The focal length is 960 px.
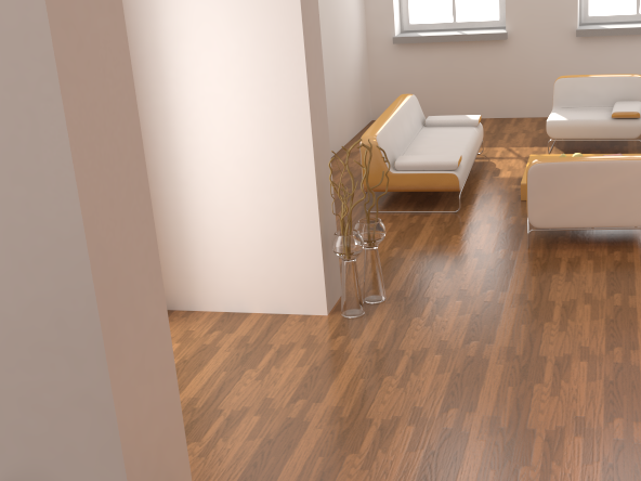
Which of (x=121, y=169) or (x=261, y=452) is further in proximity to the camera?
(x=261, y=452)

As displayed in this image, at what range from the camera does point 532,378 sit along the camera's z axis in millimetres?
5032

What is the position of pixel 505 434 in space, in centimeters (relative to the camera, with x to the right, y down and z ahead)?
(88, 92, 452)

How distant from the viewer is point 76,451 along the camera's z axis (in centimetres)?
361

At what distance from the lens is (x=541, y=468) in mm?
4223

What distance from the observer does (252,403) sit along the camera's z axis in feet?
16.6

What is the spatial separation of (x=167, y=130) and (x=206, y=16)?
2.48ft

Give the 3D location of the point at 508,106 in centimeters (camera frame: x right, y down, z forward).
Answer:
(222, -158, 1125)

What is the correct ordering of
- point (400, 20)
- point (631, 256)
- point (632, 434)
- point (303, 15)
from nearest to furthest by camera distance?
1. point (632, 434)
2. point (303, 15)
3. point (631, 256)
4. point (400, 20)

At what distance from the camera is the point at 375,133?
7.99 m

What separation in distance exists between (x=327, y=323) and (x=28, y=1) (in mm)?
3307

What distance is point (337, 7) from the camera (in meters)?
10.2

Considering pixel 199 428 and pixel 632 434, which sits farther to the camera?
pixel 199 428

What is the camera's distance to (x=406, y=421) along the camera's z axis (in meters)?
4.72

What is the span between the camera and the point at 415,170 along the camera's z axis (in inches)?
312

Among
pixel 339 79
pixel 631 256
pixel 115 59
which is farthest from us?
pixel 339 79

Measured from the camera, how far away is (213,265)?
6194mm

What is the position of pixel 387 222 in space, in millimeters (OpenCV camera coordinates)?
(545, -145, 7816)

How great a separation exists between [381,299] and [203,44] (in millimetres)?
1946

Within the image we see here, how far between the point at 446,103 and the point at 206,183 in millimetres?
6014

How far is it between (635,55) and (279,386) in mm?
7220

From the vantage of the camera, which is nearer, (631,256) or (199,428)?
(199,428)

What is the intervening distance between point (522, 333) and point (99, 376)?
289 centimetres
